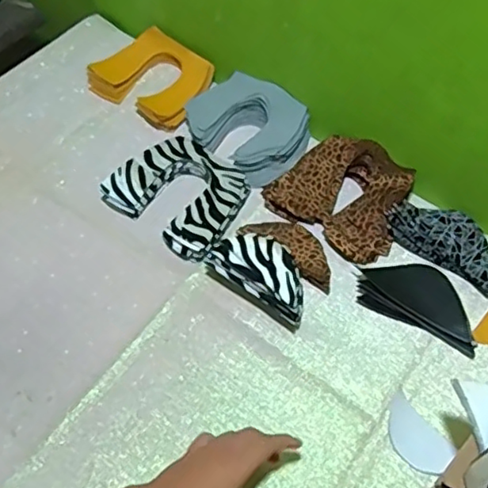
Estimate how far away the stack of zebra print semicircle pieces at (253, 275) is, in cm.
67.2
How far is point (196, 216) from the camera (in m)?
0.733
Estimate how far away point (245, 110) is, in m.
0.778
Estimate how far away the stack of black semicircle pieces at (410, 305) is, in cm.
68.2
